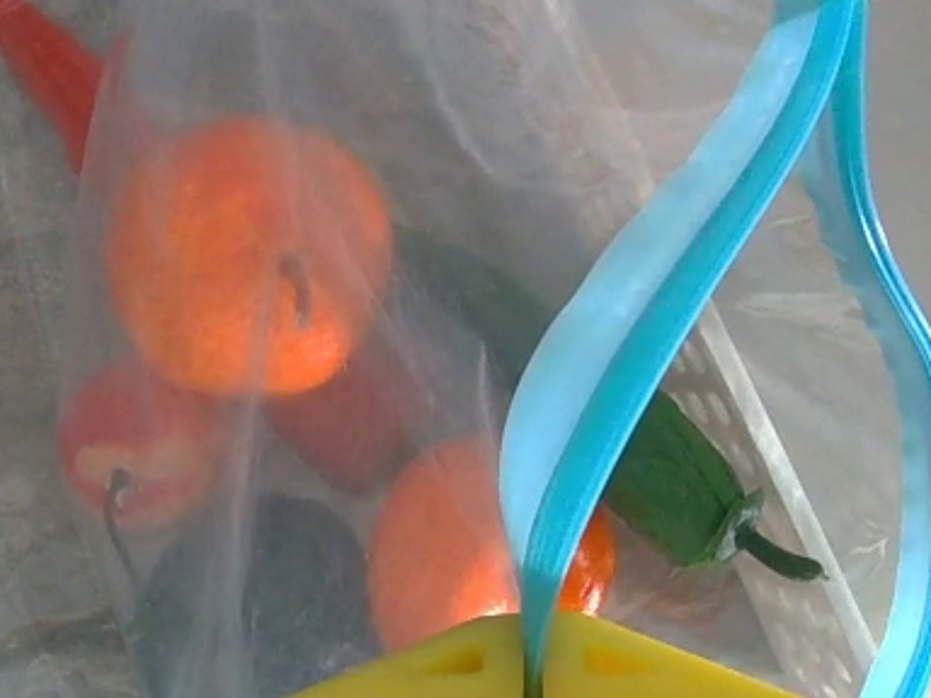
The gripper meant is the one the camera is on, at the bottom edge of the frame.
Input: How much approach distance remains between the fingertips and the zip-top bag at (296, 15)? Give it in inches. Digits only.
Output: 8.7
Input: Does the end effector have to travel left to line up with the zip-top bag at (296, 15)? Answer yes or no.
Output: Yes.
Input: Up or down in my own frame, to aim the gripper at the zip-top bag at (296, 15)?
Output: up
